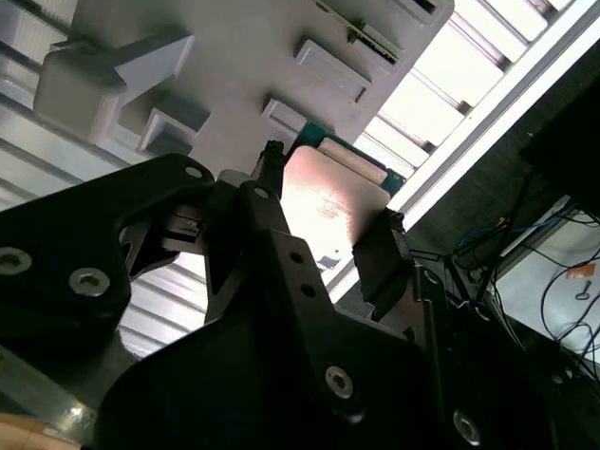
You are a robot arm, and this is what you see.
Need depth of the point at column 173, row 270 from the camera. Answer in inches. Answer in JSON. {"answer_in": 15.3}
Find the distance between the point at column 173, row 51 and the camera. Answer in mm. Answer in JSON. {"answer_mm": 242}
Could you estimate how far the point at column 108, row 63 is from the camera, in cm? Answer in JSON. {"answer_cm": 16.0}
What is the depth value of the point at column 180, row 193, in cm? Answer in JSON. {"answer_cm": 9.7}
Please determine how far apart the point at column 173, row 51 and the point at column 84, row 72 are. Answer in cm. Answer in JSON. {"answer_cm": 10.9}
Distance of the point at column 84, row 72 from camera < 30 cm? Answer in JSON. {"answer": true}
